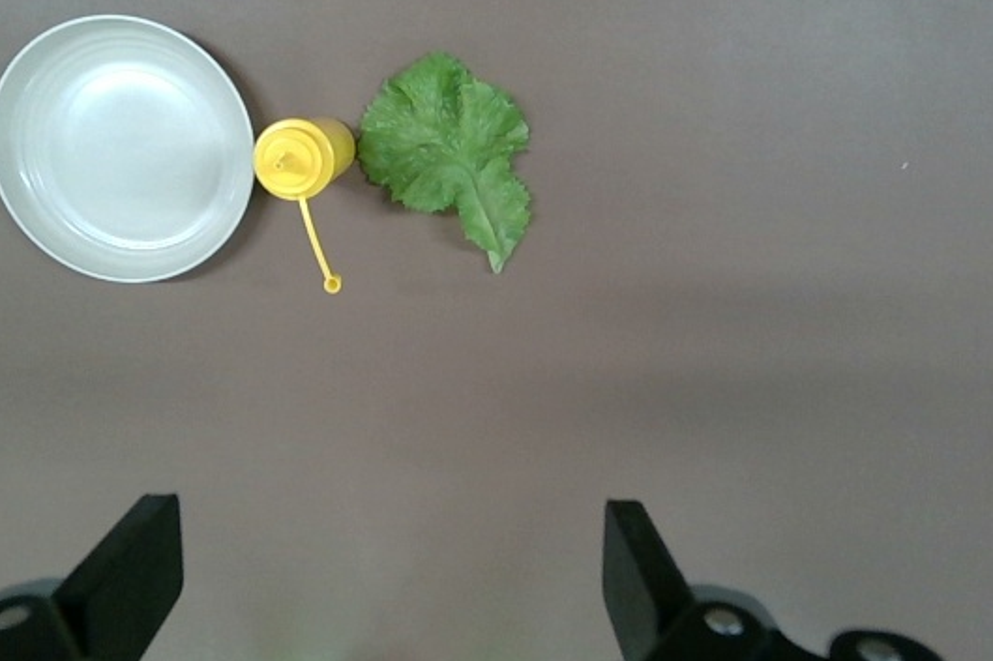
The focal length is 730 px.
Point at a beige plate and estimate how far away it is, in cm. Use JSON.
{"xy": [120, 146], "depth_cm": 55.7}
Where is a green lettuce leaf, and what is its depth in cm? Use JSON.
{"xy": [446, 152], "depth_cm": 55.3}
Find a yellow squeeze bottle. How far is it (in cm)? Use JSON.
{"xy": [302, 156], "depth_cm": 41.4}
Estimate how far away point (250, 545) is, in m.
0.64
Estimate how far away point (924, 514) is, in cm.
63.5
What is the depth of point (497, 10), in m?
0.54
